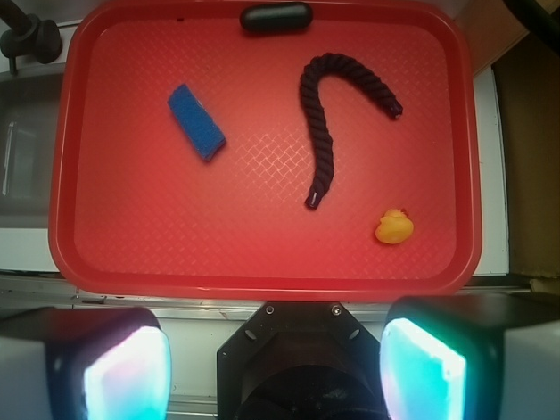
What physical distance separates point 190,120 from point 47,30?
185 mm

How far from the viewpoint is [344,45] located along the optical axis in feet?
0.976

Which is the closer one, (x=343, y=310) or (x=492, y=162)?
(x=343, y=310)

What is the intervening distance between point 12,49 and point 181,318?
32.5 centimetres

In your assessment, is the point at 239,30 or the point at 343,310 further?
the point at 239,30

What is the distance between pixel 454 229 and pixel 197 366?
0.917 feet

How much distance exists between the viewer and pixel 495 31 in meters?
0.256

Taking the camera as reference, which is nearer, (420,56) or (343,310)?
(343,310)

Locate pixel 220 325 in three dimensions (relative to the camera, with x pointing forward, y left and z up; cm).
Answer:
(27.3, 5.6, -10.9)

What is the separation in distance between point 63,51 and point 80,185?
0.497 feet

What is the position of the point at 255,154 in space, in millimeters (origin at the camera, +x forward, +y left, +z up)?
(285, 24, 54)

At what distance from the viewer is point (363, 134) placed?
0.291m

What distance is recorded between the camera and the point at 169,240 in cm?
27.5

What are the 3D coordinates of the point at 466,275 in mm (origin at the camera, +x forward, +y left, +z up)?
(266, -171, -60)

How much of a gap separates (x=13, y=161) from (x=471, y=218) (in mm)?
460

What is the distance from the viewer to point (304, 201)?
0.283 metres

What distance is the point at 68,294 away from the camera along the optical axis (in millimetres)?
268

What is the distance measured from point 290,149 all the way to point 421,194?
135mm

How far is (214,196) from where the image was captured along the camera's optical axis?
28.1 centimetres

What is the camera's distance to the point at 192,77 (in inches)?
11.39

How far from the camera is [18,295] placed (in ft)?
0.871
